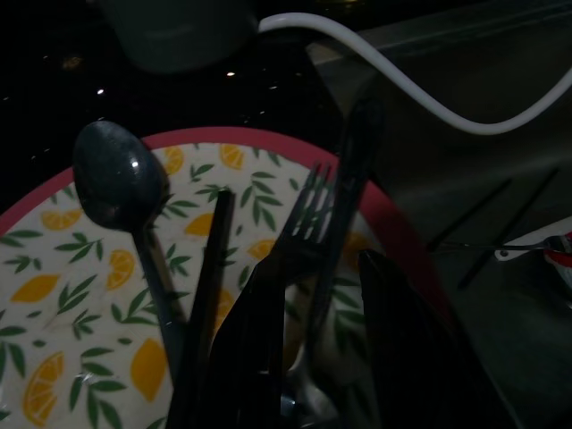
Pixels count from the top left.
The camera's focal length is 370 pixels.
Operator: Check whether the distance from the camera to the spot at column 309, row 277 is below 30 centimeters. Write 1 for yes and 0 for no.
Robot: 1
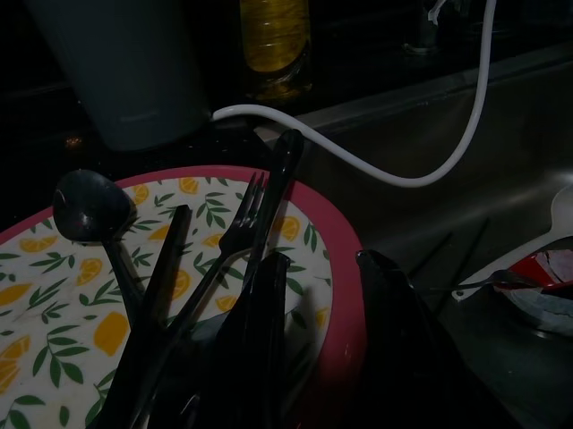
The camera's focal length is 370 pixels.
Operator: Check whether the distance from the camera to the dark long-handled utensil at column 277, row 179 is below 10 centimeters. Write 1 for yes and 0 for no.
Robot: 0
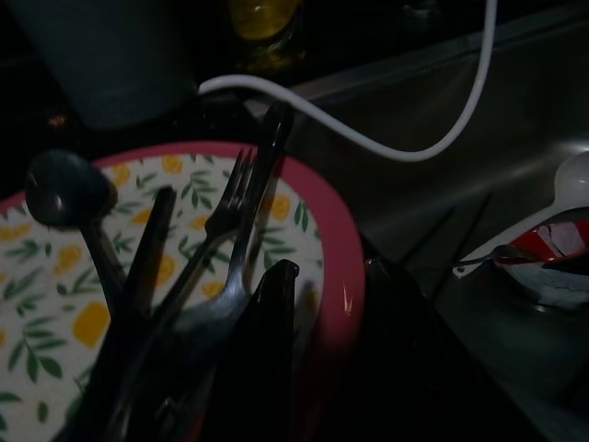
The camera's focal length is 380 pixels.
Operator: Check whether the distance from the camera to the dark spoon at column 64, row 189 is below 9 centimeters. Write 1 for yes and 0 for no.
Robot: 0
